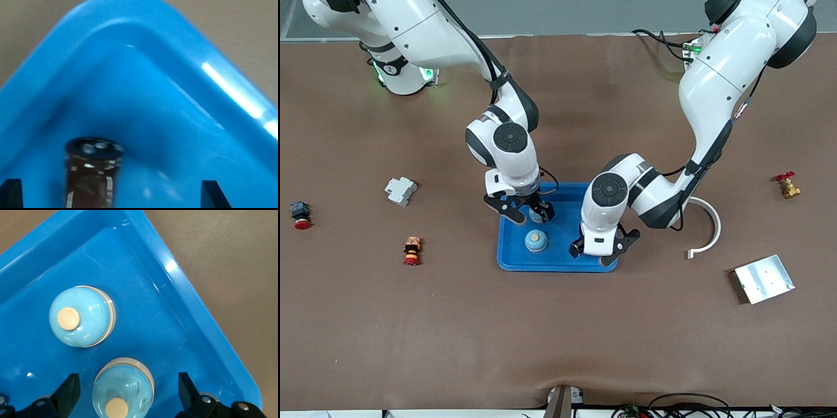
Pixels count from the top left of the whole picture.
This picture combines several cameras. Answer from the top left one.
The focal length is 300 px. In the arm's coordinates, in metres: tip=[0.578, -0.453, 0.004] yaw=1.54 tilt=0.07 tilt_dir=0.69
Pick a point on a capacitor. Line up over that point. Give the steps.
Capacitor: pixel (87, 200)
Going straight down, the gripper lands at: (112, 196)
Offset right in the picture ≈ -0.011 m
Offset up in the picture ≈ 0.009 m
Picture right, in the arm's axes = (cos(yaw), sin(yaw)) = (cos(1.54), sin(1.54)) = (0.031, 1.000)
Picture up, in the arm's axes = (-sin(yaw), cos(yaw)) = (-1.000, 0.031)
Move = offset right * picture right + offset up * picture up = -0.011 * (0.031, 1.000) + 0.009 * (-1.000, 0.031) = (-0.009, -0.011) m
New position = tip + move = (0.578, -0.453) + (-0.009, -0.011) = (0.569, -0.464) m
Length of the move = sqrt((-0.009)^2 + (-0.011)^2) = 0.014 m
Lined up before moving (within 0.02 m)? 0.014 < 0.02, so yes
